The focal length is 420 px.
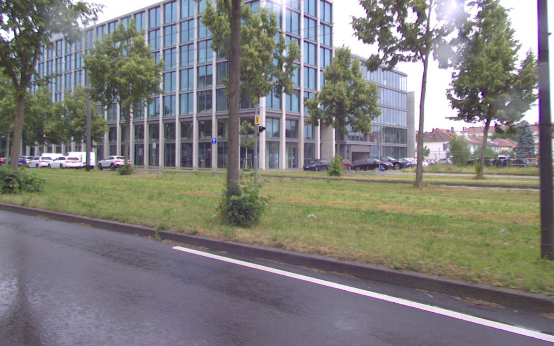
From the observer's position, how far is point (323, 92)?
32.8 meters

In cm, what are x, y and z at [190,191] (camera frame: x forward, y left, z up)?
(1960, 412, -82)

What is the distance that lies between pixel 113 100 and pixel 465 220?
2572cm

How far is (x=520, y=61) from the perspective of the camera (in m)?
24.1

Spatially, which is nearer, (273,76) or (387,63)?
(387,63)

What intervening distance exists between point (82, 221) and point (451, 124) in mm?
25113

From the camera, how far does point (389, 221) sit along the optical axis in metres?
9.60

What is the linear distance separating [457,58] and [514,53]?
430 inches

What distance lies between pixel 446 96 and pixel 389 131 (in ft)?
168

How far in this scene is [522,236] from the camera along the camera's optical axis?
7.46 m

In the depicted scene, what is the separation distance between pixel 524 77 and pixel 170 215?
21.8 meters

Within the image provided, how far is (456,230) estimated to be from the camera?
8.10m

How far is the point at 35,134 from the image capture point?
60051 millimetres

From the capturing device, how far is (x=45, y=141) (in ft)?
199

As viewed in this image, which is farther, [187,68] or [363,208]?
[187,68]

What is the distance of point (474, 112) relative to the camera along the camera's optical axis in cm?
2609

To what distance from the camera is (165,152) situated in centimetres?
6461

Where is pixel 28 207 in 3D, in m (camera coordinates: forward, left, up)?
(11.71, 7.07, -0.95)

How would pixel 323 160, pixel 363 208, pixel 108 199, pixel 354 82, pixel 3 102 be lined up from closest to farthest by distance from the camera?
pixel 363 208, pixel 108 199, pixel 354 82, pixel 3 102, pixel 323 160

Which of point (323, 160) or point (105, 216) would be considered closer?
point (105, 216)

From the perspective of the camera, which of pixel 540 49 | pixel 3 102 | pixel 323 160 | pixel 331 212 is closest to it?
pixel 540 49

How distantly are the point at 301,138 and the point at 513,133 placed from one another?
32.7 metres

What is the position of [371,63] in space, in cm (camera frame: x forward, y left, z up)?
(1773, -406, 461)
